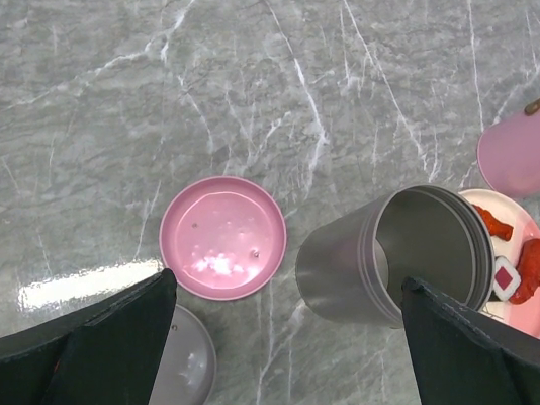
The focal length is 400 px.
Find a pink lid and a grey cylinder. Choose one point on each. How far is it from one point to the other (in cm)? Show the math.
Pink lid: pixel (221, 238), depth ≈ 37.5 cm
Grey cylinder: pixel (424, 233), depth ≈ 34.7 cm
Difference in the image plane ≈ 18.3 cm
Depth difference = 37.5 - 34.7 = 2.8 cm
Total distance = √(difference in the image plane² + depth difference²) = √(18.3² + 2.8²) = 18.5 cm
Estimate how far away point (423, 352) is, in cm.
12.2
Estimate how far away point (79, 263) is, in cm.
33.8
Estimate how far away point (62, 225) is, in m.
0.339
